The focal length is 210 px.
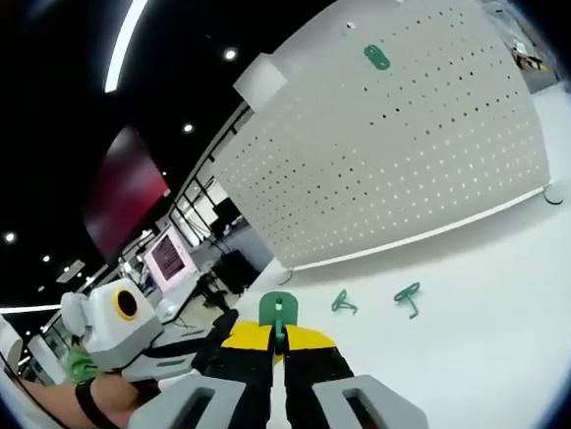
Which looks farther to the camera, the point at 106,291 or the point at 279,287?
the point at 279,287

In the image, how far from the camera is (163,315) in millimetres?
596

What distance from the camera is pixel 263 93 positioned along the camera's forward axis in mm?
2511

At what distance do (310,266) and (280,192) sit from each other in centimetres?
21.7

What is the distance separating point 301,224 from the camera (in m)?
0.476

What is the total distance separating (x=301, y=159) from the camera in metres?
0.390

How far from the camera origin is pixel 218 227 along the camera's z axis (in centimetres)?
287.8

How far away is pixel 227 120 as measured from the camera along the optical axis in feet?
12.687

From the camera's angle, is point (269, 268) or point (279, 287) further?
point (269, 268)

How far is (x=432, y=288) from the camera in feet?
0.750

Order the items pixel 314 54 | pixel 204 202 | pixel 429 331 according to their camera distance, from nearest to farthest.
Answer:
pixel 429 331 < pixel 314 54 < pixel 204 202

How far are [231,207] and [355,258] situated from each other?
2650mm

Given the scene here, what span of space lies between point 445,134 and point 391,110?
0.094 meters

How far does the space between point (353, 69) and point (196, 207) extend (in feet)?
18.980

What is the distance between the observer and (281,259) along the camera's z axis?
57.8 centimetres

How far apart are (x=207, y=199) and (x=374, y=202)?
5265 mm

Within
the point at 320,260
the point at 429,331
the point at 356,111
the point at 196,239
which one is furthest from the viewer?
the point at 196,239

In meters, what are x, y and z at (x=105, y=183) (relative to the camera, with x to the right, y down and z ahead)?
(-0.730, -0.145, 0.606)

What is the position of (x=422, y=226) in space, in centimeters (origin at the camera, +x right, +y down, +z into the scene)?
(25.6, 1.8, 32.8)

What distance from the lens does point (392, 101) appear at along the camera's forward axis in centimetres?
25.4

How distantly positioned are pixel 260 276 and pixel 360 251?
380mm

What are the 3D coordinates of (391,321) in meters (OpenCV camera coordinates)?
(0.150, 0.145, 0.234)

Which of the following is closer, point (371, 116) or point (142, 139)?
point (371, 116)
